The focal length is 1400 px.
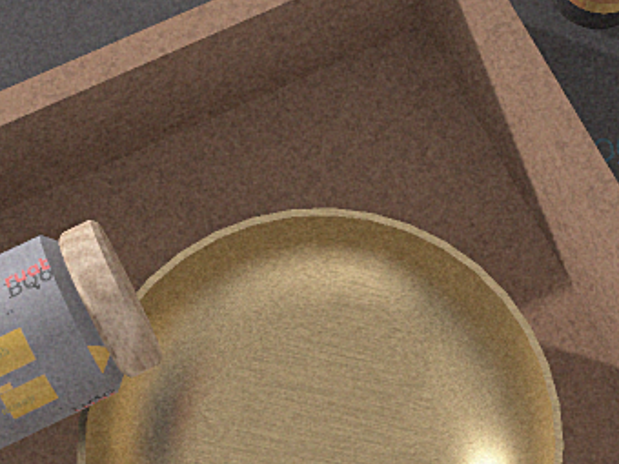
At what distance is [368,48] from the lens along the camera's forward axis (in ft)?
2.051

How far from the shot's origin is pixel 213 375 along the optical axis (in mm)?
568

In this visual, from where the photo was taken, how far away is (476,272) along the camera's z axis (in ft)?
1.773

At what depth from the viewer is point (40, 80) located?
0.543 meters

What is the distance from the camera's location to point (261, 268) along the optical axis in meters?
0.566

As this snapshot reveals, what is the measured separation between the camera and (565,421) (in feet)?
1.859
